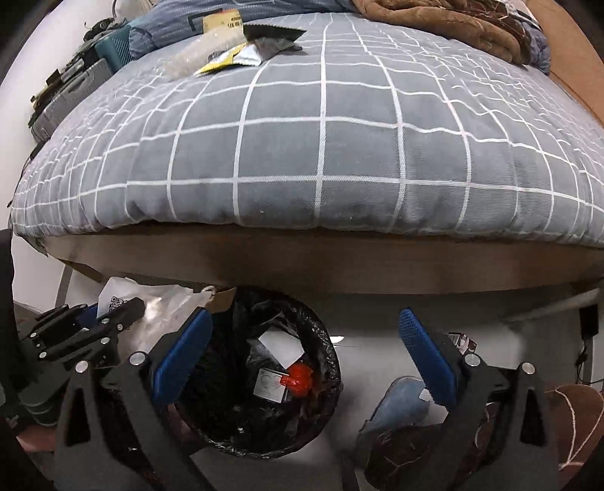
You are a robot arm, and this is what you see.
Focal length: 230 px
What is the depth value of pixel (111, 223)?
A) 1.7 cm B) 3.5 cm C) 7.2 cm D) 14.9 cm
D
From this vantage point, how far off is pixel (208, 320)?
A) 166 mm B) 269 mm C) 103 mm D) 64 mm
C
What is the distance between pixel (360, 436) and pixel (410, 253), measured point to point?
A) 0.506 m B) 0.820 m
A
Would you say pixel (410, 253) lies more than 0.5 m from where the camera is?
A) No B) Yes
A
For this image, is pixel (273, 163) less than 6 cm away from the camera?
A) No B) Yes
A
